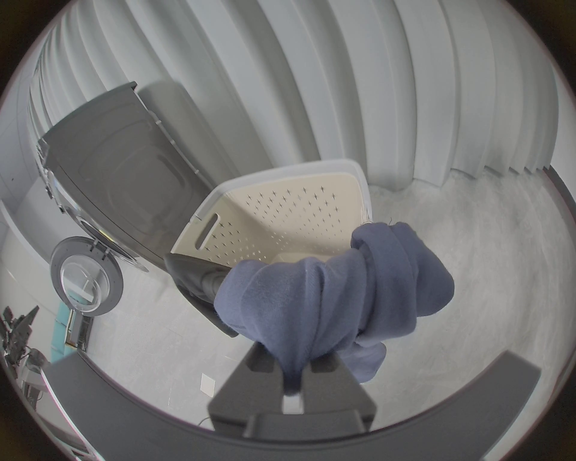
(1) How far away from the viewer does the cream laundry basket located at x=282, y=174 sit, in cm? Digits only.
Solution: 32.4
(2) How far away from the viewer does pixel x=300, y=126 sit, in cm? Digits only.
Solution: 48.8
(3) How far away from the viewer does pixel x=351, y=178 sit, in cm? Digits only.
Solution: 24.9
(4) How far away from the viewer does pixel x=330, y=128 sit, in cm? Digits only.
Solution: 46.6
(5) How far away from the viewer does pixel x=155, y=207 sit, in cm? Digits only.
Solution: 40.4
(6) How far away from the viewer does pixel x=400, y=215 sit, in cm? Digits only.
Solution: 51.9
